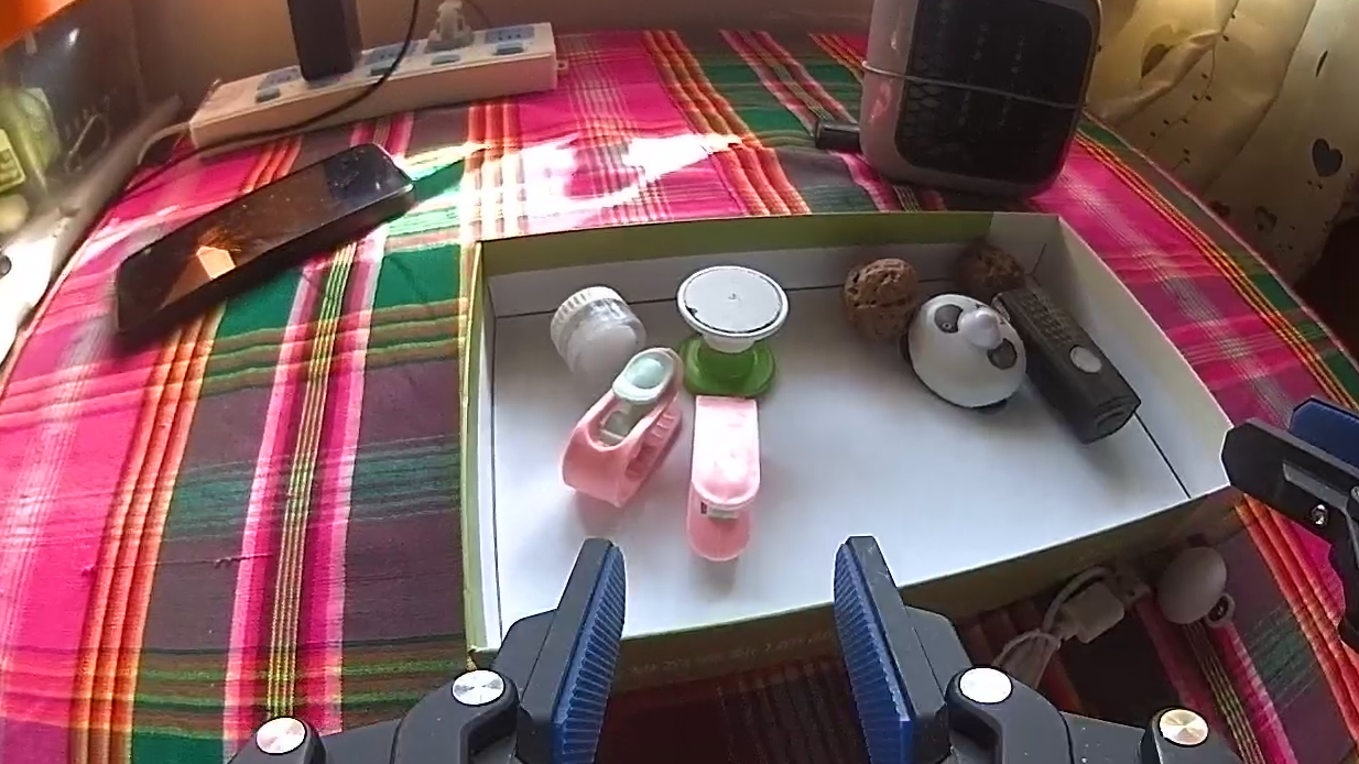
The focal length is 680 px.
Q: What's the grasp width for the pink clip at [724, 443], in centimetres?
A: 1.7
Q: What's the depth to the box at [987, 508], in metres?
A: 0.201
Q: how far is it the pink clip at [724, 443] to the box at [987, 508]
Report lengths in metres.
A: 0.089
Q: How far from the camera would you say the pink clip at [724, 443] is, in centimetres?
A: 18.0
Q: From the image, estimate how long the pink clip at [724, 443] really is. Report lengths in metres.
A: 0.045
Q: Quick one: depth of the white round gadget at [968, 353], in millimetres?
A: 224
